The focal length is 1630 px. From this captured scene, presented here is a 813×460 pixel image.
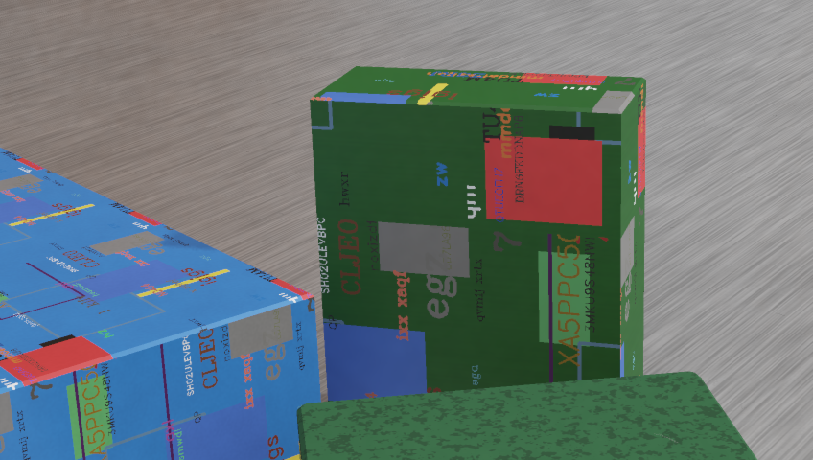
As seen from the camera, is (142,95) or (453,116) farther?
(142,95)

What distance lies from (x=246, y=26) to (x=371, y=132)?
0.534m

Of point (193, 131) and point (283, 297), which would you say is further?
point (193, 131)

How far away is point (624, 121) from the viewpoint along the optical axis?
36.5 cm

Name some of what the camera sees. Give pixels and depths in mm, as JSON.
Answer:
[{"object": "box", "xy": [478, 228], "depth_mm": 381}]

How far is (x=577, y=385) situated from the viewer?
35.3 centimetres

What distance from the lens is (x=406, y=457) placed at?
1.064 feet

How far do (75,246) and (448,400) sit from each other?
0.113m

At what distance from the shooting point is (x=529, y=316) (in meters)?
0.384

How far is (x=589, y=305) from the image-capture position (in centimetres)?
37.9

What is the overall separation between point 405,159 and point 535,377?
0.199 feet

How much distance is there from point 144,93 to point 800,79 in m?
0.304

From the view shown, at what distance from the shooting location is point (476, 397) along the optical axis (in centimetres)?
34.9

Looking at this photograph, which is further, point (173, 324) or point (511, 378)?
point (511, 378)

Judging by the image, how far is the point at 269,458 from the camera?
374 millimetres

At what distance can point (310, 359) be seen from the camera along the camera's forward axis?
37.4cm

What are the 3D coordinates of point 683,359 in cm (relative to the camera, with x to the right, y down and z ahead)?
(7.7, 3.6, 45.6)

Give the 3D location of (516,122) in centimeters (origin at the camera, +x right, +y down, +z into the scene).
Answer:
(2.5, -2.4, 36.9)
